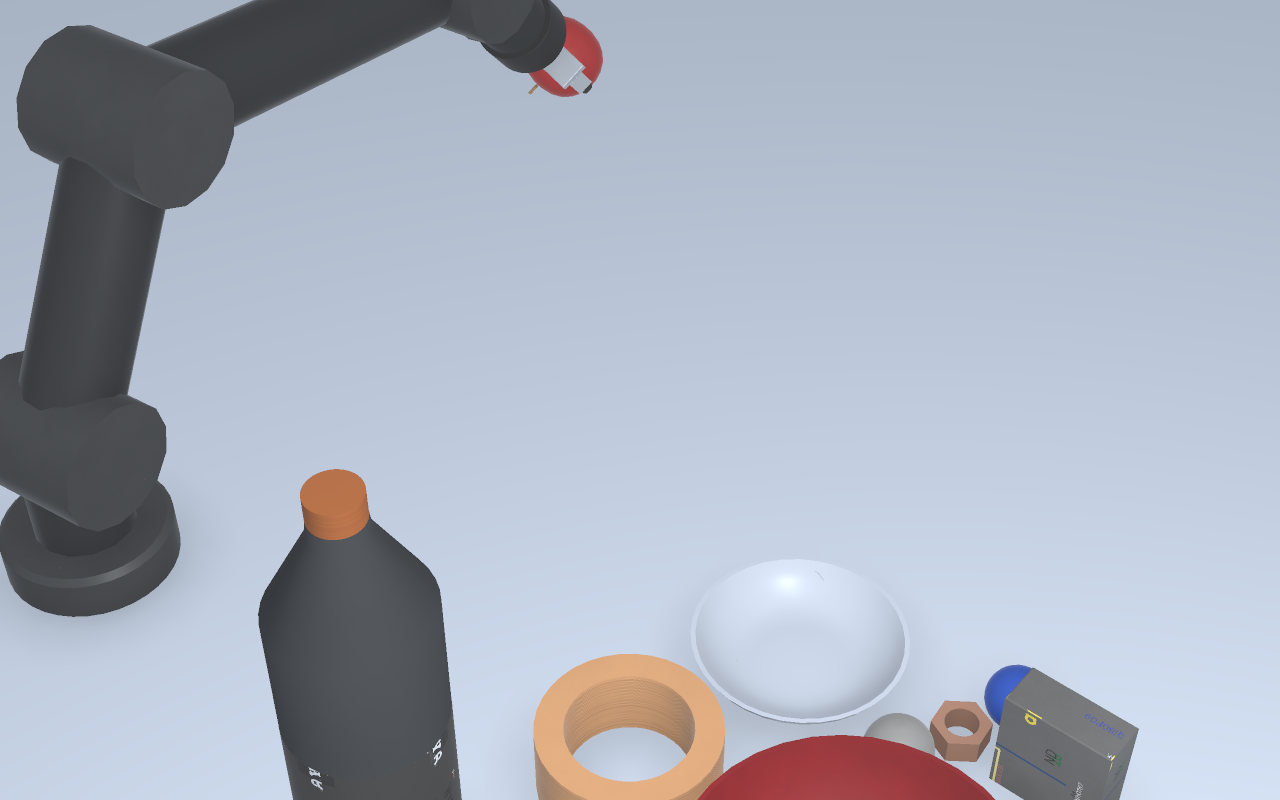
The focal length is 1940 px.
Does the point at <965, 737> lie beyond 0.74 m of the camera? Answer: yes
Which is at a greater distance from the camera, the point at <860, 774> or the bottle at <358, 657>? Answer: the point at <860, 774>
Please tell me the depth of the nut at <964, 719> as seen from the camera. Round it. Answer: 1.17 m
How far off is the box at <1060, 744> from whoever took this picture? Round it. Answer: 1.08 m
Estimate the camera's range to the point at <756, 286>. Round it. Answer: 1.49 m
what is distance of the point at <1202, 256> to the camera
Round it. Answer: 1.52 m
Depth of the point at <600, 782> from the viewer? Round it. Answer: 1.08 m
